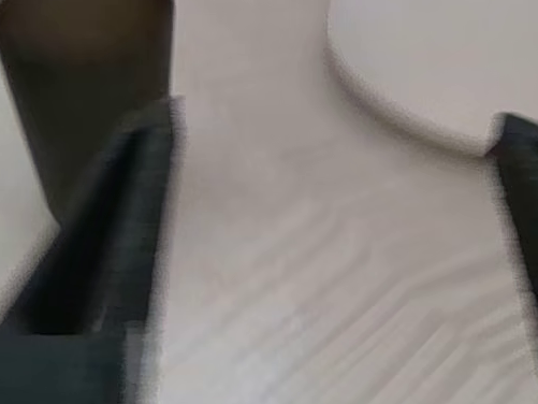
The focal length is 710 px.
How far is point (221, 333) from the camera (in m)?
0.323
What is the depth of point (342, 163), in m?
0.413
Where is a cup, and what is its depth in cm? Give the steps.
Position in the image: (85, 68)
Edges: (17, 107), (169, 58)
Size in pixels = sqrt((169 - 17)^2 + (107 - 58)^2) = 160 px
Physical size ≈ 7.2 cm
Distance from the camera = focal length * physical size / size in pixels = 710 * 7.2 / 160 = 31.9 cm
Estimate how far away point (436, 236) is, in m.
0.372
